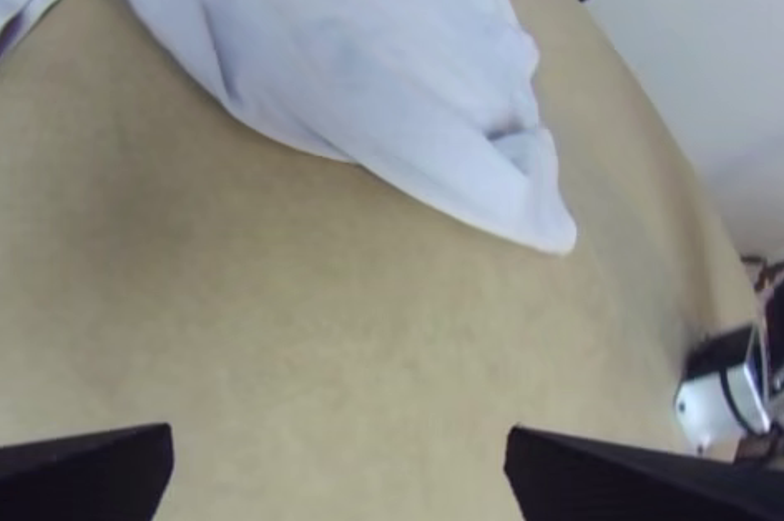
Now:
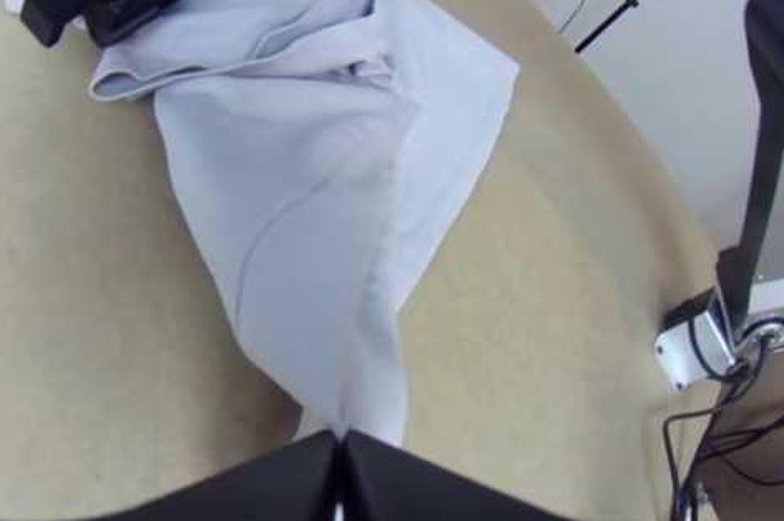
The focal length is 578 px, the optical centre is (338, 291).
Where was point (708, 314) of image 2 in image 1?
[747, 359]
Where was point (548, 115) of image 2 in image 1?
[559, 88]
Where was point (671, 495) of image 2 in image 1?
out of view
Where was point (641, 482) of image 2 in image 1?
out of view
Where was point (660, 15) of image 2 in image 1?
out of view
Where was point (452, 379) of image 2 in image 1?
out of view
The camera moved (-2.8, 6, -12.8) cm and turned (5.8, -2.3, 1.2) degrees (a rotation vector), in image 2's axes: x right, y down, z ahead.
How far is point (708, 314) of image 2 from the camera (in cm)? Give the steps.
Match in image 1: (747, 359)
Lens distortion: too large to triangulate
Depth by eye ~ 43.5 cm
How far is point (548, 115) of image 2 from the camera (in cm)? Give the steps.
Match in image 1: (559, 88)
Lens distortion: too large to triangulate
Depth by eye ~ 55.2 cm
